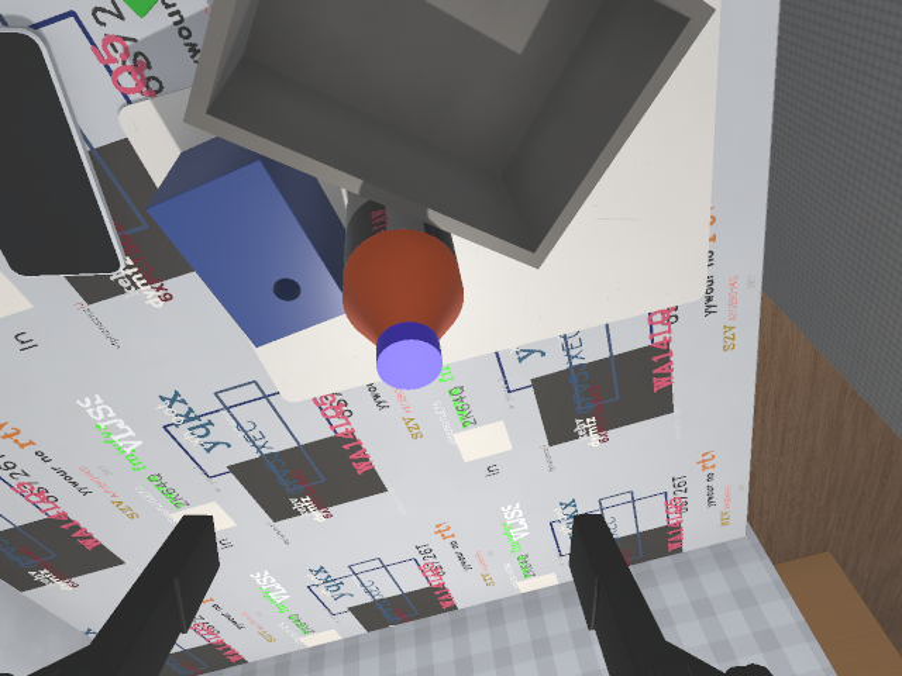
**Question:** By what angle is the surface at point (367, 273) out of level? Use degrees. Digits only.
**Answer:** 62

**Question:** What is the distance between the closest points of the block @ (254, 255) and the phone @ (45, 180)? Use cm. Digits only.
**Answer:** 5.5

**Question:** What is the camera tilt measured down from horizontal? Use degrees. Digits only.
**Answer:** 51

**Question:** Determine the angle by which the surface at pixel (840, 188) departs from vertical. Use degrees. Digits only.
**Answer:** 0

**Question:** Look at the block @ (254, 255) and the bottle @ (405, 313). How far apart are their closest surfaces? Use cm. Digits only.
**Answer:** 0.9

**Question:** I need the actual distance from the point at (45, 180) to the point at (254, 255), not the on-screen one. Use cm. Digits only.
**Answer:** 15.1

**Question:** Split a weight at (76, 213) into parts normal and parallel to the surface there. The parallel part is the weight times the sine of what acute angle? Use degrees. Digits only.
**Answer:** 0

